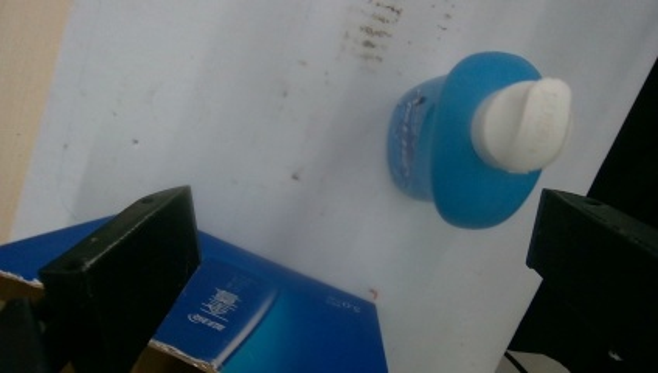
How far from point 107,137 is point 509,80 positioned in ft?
1.110

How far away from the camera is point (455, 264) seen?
323mm

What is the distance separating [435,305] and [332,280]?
10.3 cm

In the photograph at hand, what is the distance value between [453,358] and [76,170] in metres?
0.415

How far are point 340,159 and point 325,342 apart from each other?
0.157 meters

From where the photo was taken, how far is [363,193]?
31.6cm

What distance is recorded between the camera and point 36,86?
31.9 centimetres

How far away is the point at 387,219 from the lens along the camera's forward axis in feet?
1.047

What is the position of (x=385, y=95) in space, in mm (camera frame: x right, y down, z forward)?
(51, -82, 304)

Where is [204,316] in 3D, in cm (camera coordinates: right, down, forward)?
(-7.6, 7.9, 20.4)

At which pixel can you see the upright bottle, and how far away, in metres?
(464, 148), 0.142 metres

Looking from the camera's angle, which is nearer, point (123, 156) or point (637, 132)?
point (123, 156)

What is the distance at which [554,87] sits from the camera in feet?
0.364

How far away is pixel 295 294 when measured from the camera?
0.279m

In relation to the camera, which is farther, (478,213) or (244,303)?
(244,303)

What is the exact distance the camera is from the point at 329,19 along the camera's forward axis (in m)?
0.298

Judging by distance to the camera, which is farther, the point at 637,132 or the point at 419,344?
the point at 637,132

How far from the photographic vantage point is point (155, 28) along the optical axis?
0.304 meters
